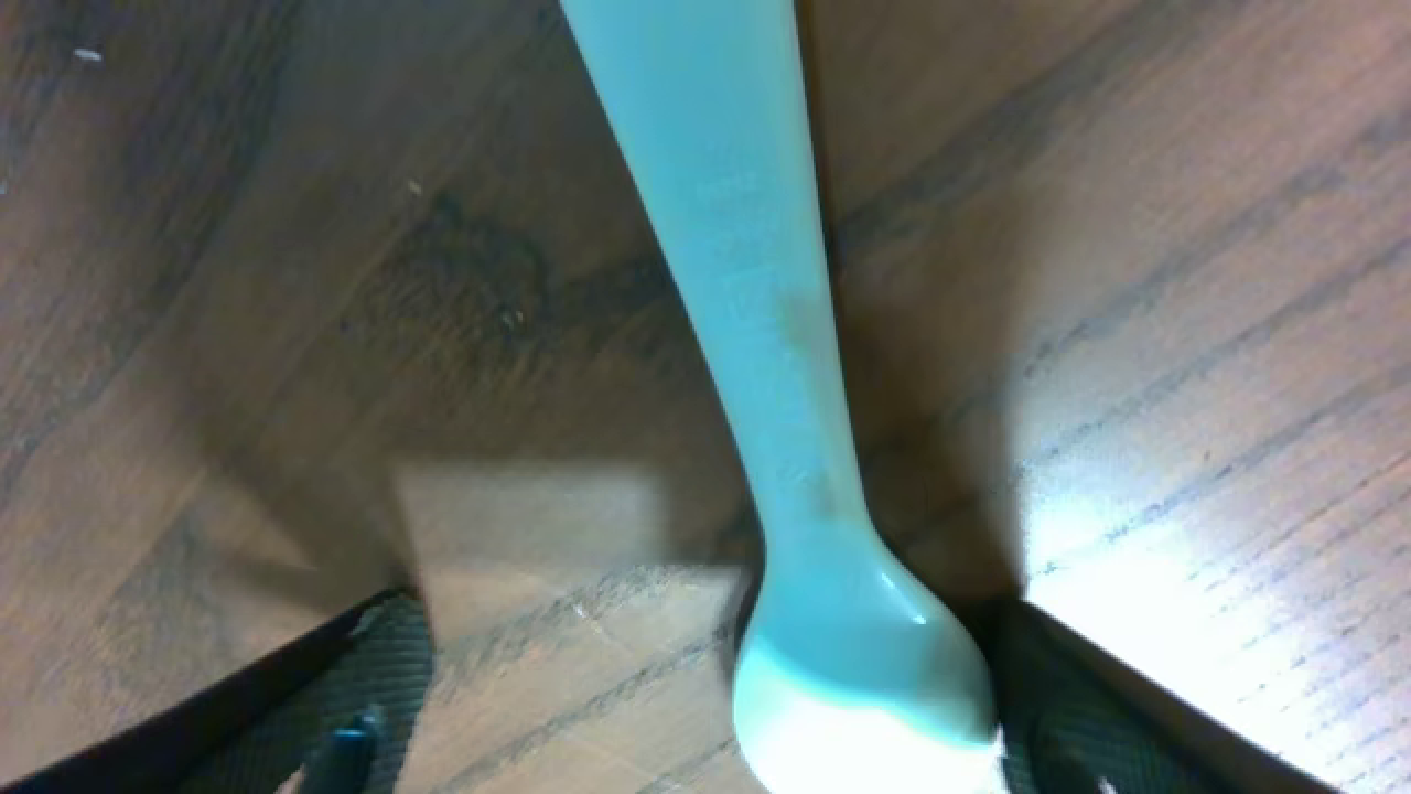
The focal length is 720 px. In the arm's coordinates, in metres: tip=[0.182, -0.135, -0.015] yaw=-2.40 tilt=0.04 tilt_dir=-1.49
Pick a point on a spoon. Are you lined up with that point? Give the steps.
Spoon: at (865, 709)
Where the gripper would land: (697, 645)
Error right in the image ≈ 0.020 m
Error up in the image ≈ -0.001 m
Image right, in the arm's axes = (cos(yaw), sin(yaw)) = (cos(-2.40), sin(-2.40)) = (-0.737, -0.675)
Image up, in the arm's axes = (-sin(yaw), cos(yaw)) = (0.675, -0.737)
Move = error right × image right + error up × image up = 0.020 × (-0.737, -0.675) + (-0.001) × (0.675, -0.737) = (-0.015, -0.013) m
Goal = tip + move = (0.182, -0.135) + (-0.015, -0.013) = (0.167, -0.148) m
Length of the move = √((-0.015)² + (-0.013)²) = 0.01985 m
Lined up (within 0.02 m)? 0.01985 < 0.02, so yes
